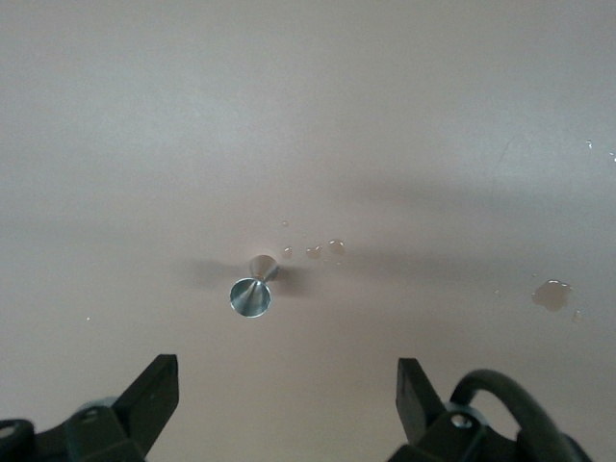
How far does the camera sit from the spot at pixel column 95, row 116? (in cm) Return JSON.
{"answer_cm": 50.5}
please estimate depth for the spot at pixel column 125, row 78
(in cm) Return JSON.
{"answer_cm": 49.3}
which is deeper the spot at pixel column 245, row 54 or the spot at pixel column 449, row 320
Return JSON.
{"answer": "spot at pixel column 449, row 320"}
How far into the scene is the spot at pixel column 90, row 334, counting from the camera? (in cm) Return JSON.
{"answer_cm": 57.4}
